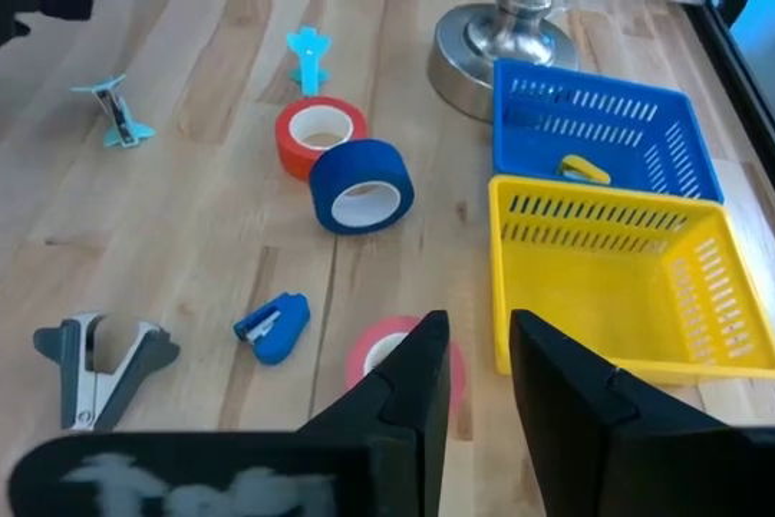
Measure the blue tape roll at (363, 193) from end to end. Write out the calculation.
Real size ≈ 5.6 cm
Opposite edges: (313, 198), (408, 174)
Size in pixels = √((408 − 313)² + (198 − 174)²) = 98 px
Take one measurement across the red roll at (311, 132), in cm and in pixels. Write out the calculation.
Real size ≈ 6.2 cm
Opposite edges: (280, 156), (349, 105)
Size in pixels = √((349 − 280)² + (156 − 105)²) = 86 px
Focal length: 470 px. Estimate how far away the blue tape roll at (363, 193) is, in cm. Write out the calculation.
Depth = focal length × real size ÷ size in pixels = 470 × 5.6 ÷ 98 = 26.9 cm
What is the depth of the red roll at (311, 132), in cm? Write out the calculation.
Depth = focal length × real size ÷ size in pixels = 470 × 6.2 ÷ 86 = 33.9 cm
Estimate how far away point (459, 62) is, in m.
0.373
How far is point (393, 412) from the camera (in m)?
0.062
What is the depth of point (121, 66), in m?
0.354
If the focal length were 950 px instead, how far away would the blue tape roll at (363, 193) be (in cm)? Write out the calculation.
Depth = focal length × real size ÷ size in pixels = 950 × 5.6 ÷ 98 = 54.3 cm
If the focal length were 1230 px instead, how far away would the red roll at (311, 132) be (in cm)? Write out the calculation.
Depth = focal length × real size ÷ size in pixels = 1230 × 6.2 ÷ 86 = 88.7 cm
